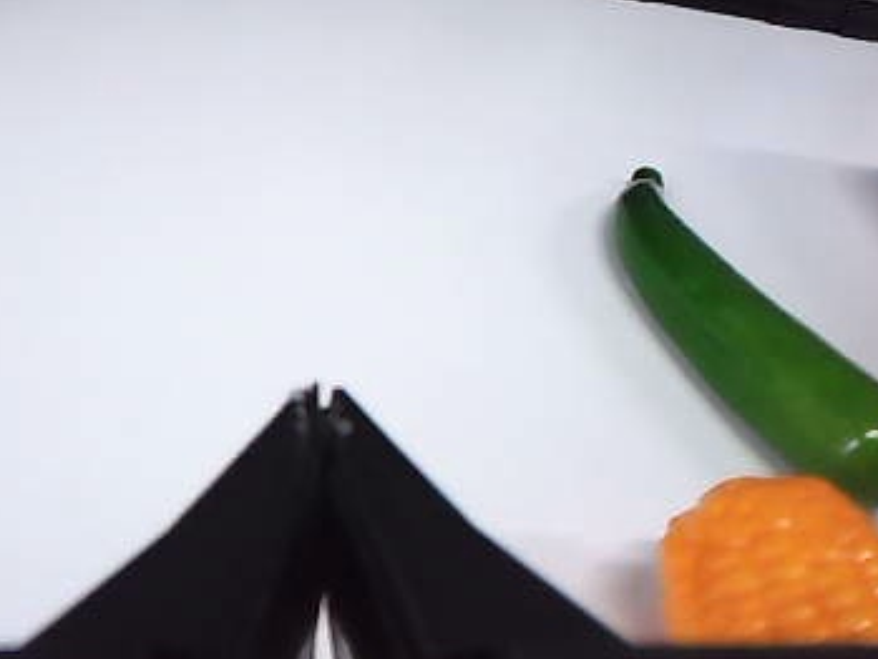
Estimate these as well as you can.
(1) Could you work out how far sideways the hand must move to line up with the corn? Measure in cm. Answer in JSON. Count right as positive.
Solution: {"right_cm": 8.9}
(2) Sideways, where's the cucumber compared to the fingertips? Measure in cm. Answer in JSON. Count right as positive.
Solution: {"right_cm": 12.1}
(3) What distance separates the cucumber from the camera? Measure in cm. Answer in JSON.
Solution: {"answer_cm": 31.9}
